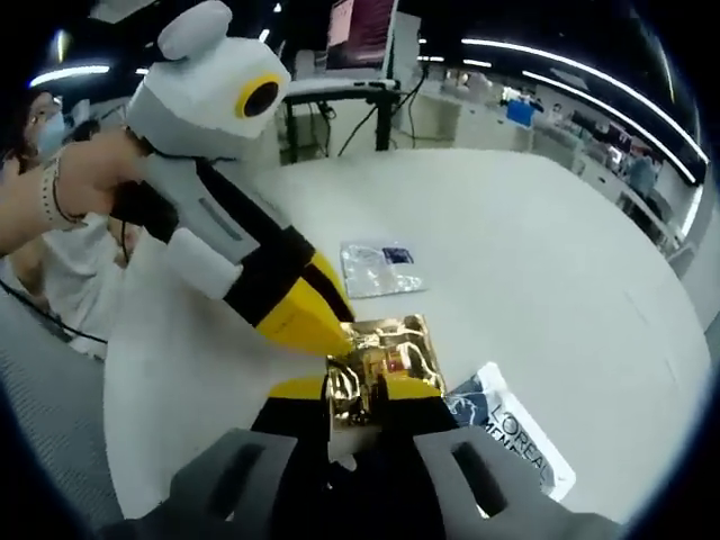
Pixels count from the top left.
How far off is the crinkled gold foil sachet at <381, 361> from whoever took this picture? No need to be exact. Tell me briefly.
128 mm or so.

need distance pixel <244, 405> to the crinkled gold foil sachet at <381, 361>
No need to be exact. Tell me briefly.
About 84 mm, straight-line.

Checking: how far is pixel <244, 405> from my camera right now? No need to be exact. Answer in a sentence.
I'd say 109 mm.

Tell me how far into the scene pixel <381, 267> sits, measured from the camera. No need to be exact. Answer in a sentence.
That's 186 mm.

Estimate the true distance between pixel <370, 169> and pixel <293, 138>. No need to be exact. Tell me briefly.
Roughly 1117 mm.

